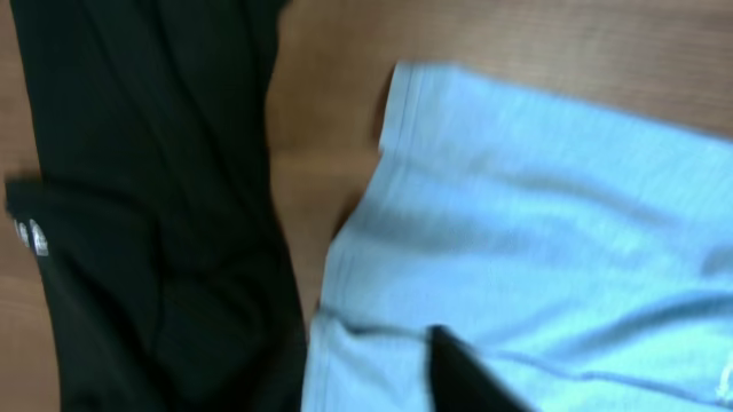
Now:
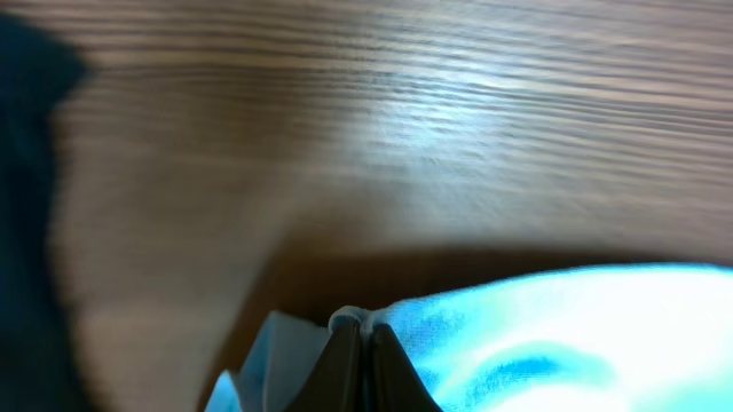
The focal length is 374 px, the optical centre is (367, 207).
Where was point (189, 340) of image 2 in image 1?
[338, 191]
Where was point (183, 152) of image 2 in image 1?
[352, 53]
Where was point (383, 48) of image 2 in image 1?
out of view
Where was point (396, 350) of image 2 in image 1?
on the gripper
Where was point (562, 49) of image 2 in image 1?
out of view
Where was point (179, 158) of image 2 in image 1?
[348, 57]
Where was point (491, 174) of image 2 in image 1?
[567, 75]
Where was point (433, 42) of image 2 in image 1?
out of view
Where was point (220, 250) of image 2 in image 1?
[367, 124]
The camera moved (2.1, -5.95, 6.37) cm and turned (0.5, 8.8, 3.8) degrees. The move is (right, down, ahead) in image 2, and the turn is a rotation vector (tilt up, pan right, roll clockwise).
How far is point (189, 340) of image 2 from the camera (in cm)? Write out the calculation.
Same point in image 1: (338, 191)
Lens distortion: small
Corrected for the turn = (338, 191) rotated by (-0.5, -8.8, -3.8) degrees = (278, 198)
Disparity in y = 198 − 340 = -142 px
Pixels from centre = 198 − 207 = -9 px
Depth = (focal length × move down − pixels from centre × move ahead) ÷ disparity = (374 × (-5.95) − (-9) × 6.37) ÷ (-142) = (-2225.3 − (-57.33)) ÷ (-142) = -2167.97 ÷ (-142) = 15.3 cm
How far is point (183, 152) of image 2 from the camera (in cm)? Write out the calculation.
Same point in image 1: (352, 53)
Lens distortion: small
Corrected for the turn = (352, 53) rotated by (-0.5, -8.8, -3.8) degrees = (283, 57)
Disparity in x = 283 − 183 = 100 px
Pixels from centre = 283 − 367 = -84 px
Depth = (focal length × move right − pixels from centre × move ahead) ÷ disparity = (374 × 2.1 − (-84) × 6.37) ÷ 100 = (785.4 − (-535.08)) ÷ 100 = 1320.48 ÷ 100 = 13.2 cm
